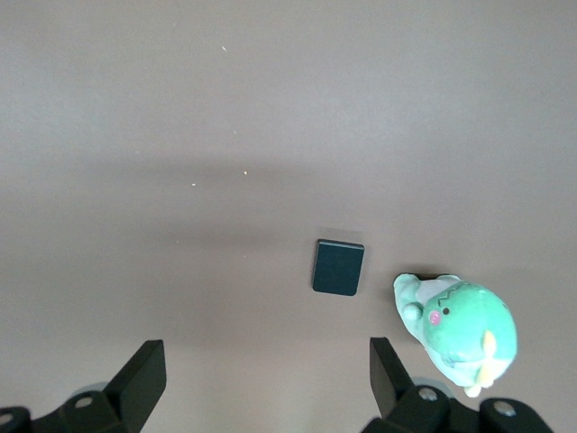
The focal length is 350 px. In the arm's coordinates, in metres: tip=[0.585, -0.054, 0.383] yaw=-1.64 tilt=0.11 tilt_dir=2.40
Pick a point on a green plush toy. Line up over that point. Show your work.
Green plush toy: pixel (462, 322)
Going straight down, the gripper lands at: (298, 206)
Error right in the image ≈ 0.191 m
Error up in the image ≈ -0.105 m
Image right, in the arm's axes = (cos(yaw), sin(yaw)) = (cos(-1.64), sin(-1.64)) = (-0.069, -0.998)
Image up, in the arm's axes = (-sin(yaw), cos(yaw)) = (0.998, -0.069)
Move = error right · image right + error up · image up = 0.191 · (-0.069, -0.998) + (-0.105) · (0.998, -0.069) = (-0.118, -0.183) m
Target = tip + move = (0.585, -0.054) + (-0.118, -0.183) = (0.467, -0.237) m
Length of the move = √((-0.118)² + (-0.183)²) = 0.218 m
Lined up before the move (within 0.02 m)? 0.218 ≥ 0.02, so no
